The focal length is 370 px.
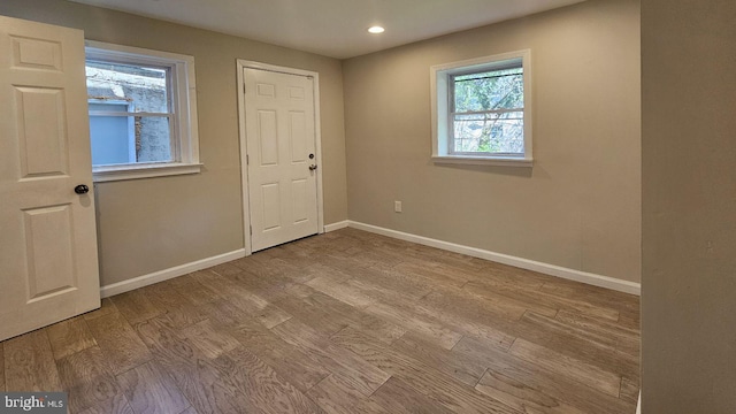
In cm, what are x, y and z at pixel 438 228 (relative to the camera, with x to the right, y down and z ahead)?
(78, 23, 405)

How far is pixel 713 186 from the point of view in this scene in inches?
43.3

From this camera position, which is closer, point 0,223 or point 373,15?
point 0,223

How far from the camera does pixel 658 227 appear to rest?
1203 mm

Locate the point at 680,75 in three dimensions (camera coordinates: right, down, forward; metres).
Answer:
(0.96, -0.41, 1.13)

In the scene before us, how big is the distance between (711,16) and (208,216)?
3.63 meters

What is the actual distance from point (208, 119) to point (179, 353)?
2.20 metres

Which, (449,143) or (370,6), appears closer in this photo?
(370,6)

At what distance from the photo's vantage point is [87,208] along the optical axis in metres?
2.59

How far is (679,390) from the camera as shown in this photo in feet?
4.02

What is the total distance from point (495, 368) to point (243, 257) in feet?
9.11

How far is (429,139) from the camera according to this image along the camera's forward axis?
13.0 feet

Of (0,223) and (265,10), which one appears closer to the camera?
(0,223)

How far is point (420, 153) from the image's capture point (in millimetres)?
4070

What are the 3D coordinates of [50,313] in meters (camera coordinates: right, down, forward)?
(-2.13, 0.71, 2.46)

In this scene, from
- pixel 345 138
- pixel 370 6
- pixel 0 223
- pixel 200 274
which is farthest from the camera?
pixel 345 138

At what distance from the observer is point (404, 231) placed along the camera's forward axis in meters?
4.39

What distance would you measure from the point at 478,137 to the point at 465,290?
162 cm

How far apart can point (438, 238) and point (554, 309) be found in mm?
1626

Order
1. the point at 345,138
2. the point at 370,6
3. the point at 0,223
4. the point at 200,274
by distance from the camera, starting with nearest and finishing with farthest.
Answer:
the point at 0,223 → the point at 370,6 → the point at 200,274 → the point at 345,138

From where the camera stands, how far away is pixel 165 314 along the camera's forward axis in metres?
2.61

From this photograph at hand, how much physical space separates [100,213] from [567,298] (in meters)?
3.64

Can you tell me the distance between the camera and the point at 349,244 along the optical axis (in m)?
4.25
